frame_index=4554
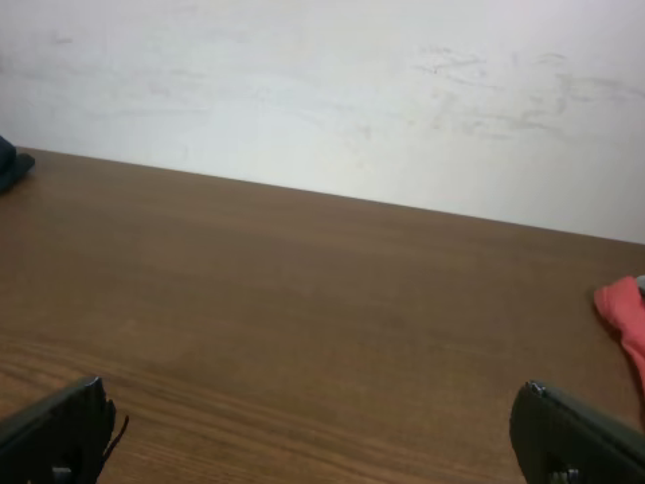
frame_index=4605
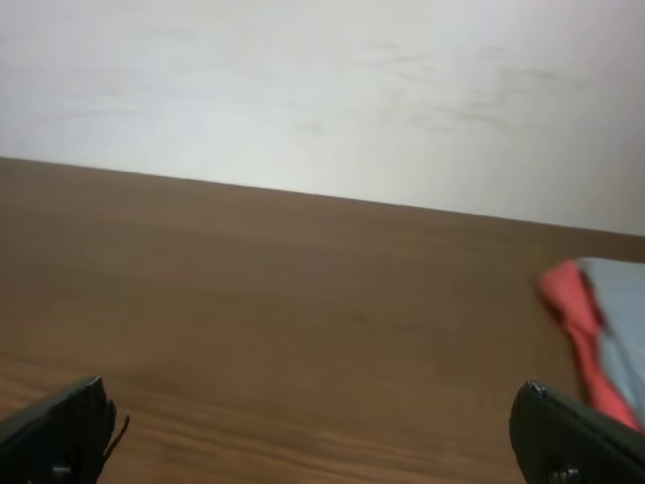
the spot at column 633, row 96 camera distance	51.9 cm
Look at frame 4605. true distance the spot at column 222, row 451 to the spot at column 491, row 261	36.0 cm
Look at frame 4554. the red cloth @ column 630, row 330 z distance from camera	38.1 cm
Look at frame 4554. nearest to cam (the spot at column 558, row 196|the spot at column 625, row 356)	the spot at column 625, row 356
